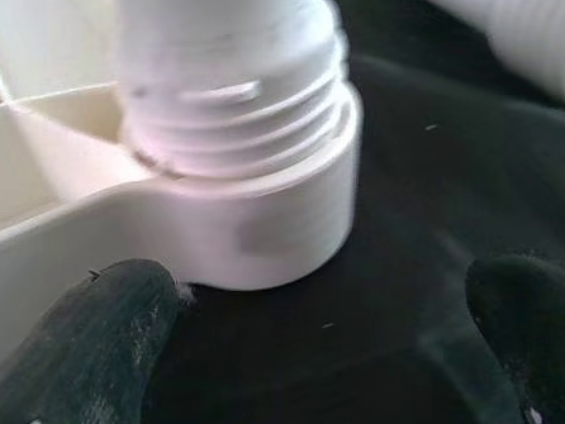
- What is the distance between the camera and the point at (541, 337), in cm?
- 7.5 centimeters.
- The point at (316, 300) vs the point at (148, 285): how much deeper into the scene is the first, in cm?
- 3.9 centimeters.
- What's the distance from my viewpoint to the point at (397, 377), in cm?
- 11.1 centimeters.
